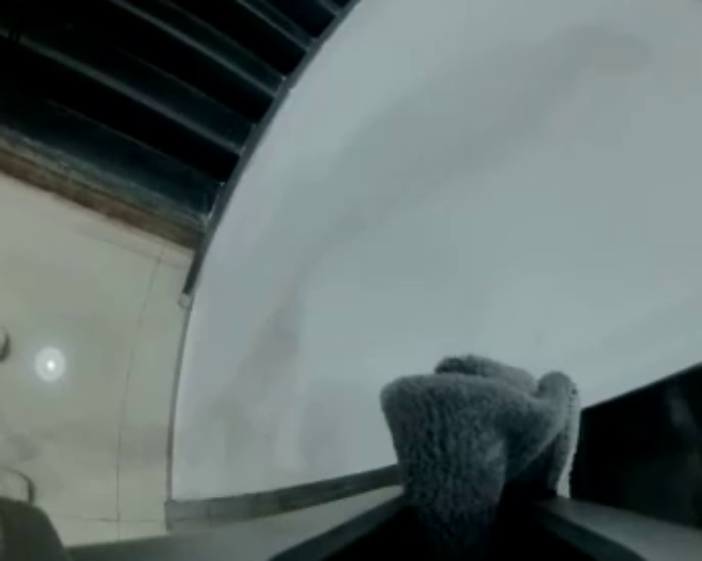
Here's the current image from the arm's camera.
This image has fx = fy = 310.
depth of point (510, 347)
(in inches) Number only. 5.6
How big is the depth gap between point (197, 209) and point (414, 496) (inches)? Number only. 40.2
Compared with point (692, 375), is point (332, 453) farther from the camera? yes
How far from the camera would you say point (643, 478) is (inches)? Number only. 2.1
